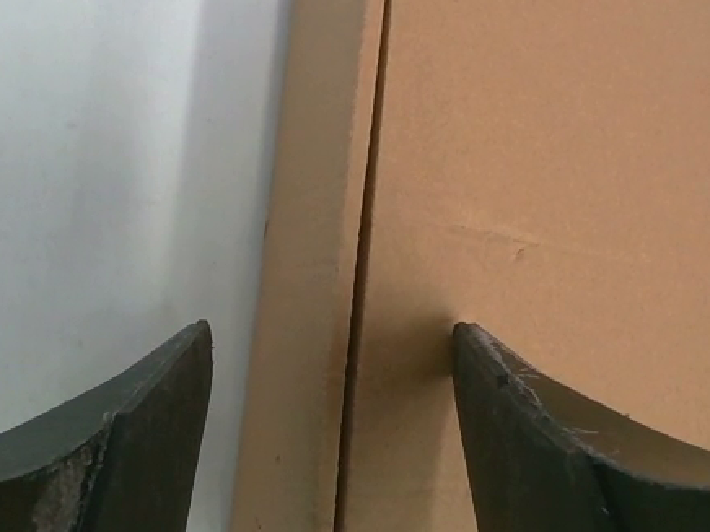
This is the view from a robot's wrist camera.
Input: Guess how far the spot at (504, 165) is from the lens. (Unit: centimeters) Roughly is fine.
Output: Depth: 15 centimeters.
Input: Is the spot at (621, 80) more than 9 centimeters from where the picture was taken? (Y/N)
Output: Y
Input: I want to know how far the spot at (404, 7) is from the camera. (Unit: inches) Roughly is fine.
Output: Depth: 5 inches.
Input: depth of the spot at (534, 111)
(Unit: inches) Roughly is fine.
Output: 6 inches or so.
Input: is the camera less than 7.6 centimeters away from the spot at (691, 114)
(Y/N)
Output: N
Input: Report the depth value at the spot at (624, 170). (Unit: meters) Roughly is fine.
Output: Approximately 0.17 meters.
